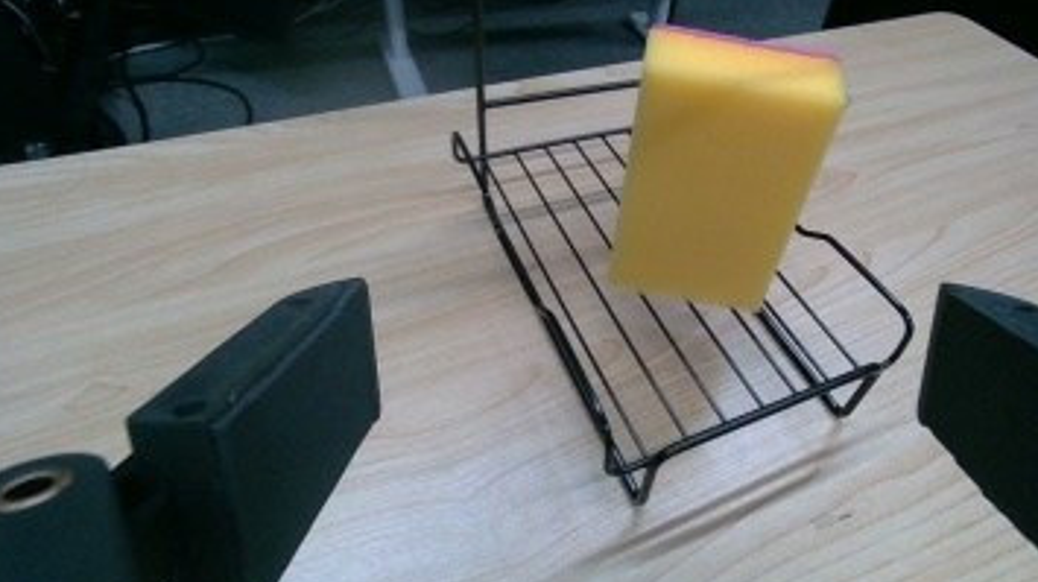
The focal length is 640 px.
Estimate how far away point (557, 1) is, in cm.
189.4
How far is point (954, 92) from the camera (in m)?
0.504
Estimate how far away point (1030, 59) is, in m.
0.557
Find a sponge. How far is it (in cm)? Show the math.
Position in the image: (726, 165)
Opposite edges: (630, 155), (811, 187)
Size in pixels = √((811 − 630)² + (187 − 155)²) = 184 px
Real size ≈ 6.8 cm
Distance from the camera = focal length × real size / size in pixels = 640 × 6.8 / 184 = 23.7 cm
